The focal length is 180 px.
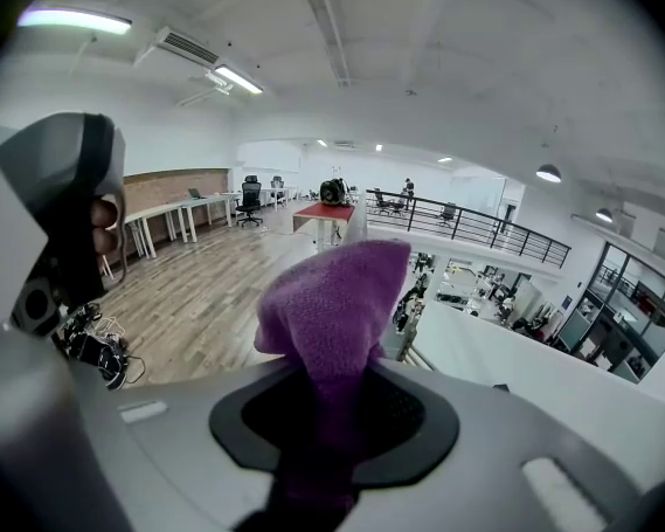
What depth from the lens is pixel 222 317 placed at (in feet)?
4.764

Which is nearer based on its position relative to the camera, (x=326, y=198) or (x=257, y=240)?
(x=326, y=198)

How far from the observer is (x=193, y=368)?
95.2 centimetres

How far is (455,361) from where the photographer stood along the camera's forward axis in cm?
174.0

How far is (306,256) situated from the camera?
278.0 centimetres

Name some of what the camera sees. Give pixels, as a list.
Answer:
- cloth (334,304)

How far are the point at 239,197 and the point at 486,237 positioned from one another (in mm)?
6891

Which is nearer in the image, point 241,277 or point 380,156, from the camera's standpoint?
point 241,277

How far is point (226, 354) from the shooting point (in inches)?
43.90

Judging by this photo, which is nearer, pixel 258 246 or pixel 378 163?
pixel 258 246

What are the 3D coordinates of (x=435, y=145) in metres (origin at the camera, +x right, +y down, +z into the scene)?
(2.394, -2.844, 3.299)

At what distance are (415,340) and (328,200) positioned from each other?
3.019 metres

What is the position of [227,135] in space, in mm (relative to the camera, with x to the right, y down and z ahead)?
(-2746, -3409, 3578)

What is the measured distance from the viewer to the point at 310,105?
10.651ft

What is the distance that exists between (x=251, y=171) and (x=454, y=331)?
21.284 feet

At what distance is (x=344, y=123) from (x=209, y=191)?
3.662 m

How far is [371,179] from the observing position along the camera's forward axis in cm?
759.9

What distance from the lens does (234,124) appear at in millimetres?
3660
